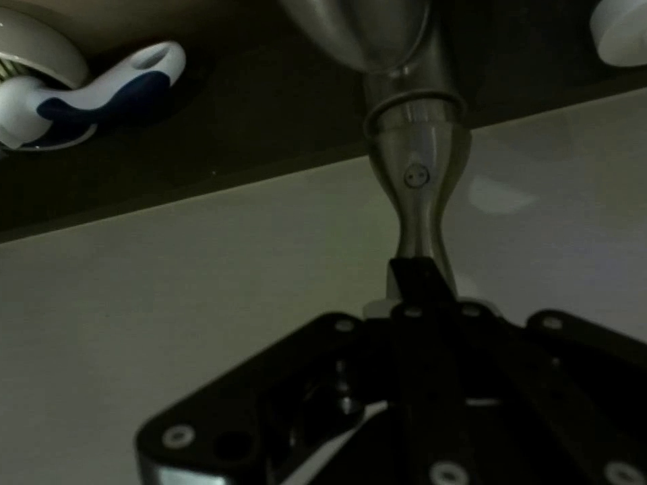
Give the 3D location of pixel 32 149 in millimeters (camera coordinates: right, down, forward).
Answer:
(-246, -78, 421)

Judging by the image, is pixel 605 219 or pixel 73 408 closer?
pixel 605 219

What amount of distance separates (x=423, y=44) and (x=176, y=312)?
0.268m

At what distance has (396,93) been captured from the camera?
0.737 ft

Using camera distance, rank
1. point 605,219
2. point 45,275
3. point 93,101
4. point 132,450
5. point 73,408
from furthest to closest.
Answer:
point 45,275
point 73,408
point 93,101
point 605,219
point 132,450

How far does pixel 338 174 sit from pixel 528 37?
0.501 ft

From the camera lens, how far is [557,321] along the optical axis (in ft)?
0.395

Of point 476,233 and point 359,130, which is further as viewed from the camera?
point 359,130

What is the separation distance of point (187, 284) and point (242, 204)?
0.076m

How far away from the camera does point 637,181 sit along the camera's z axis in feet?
0.990

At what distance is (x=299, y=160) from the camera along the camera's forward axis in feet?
1.214

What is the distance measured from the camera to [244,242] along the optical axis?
1.248ft

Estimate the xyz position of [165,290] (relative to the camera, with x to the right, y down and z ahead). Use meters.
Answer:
(-0.125, 0.038, 0.393)

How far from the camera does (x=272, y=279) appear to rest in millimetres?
366

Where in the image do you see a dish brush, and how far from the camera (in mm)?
(19,110), 345 mm

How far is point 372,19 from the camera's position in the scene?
0.114m

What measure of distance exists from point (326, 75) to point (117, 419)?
0.999 ft

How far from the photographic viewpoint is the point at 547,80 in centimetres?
30.9
